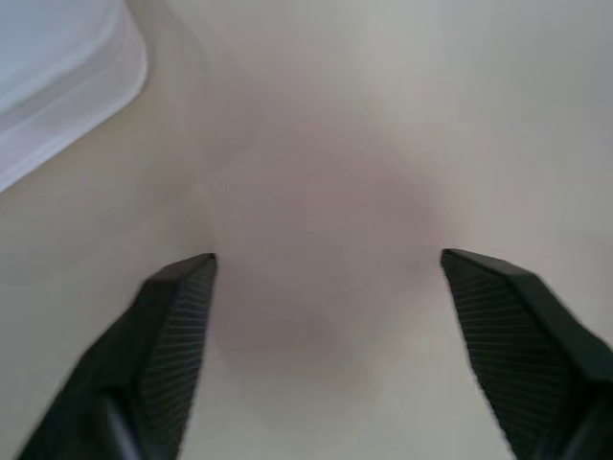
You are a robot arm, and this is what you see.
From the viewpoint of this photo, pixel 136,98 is 10.4 centimeters away.
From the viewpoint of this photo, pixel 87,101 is 9.3 centimeters away.
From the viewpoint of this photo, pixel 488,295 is 7.9 centimeters away.
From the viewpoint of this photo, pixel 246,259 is 10.1 centimeters away.
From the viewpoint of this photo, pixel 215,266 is 9.0 centimeters away.
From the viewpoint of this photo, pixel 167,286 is 7.3 centimeters away.
